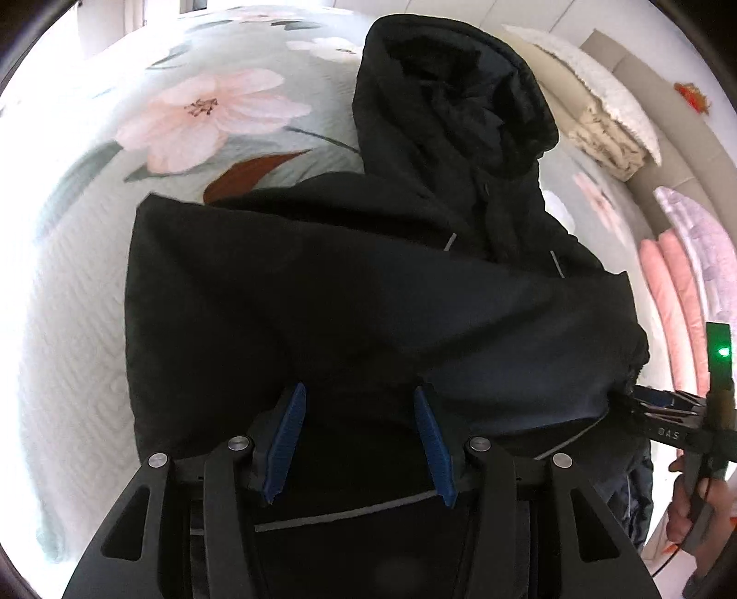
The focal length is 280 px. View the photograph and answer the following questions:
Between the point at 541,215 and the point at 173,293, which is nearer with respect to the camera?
the point at 173,293

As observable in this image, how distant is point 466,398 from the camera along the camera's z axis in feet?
0.453

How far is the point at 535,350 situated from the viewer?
0.466 ft

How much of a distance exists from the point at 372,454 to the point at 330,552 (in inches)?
2.06

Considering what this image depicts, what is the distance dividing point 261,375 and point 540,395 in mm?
155

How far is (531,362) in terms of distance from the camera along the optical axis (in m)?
0.141

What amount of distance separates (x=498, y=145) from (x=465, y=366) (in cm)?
26.4

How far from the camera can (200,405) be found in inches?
4.11

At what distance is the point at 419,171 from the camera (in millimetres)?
185

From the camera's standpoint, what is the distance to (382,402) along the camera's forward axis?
0.130m

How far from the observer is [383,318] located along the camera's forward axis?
133 mm

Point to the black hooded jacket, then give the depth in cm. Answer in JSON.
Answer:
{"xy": [350, 295], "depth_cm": 13.1}

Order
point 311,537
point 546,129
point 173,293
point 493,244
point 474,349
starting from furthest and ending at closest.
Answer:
point 546,129
point 493,244
point 474,349
point 173,293
point 311,537

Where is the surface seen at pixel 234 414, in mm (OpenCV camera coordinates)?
(-56, 44, 109)

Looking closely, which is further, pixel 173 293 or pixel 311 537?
pixel 173 293

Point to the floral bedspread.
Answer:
(83, 286)

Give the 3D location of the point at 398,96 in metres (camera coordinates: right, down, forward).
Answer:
(0.030, -0.184, 0.189)

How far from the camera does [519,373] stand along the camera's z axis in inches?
5.52

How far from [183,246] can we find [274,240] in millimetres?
48
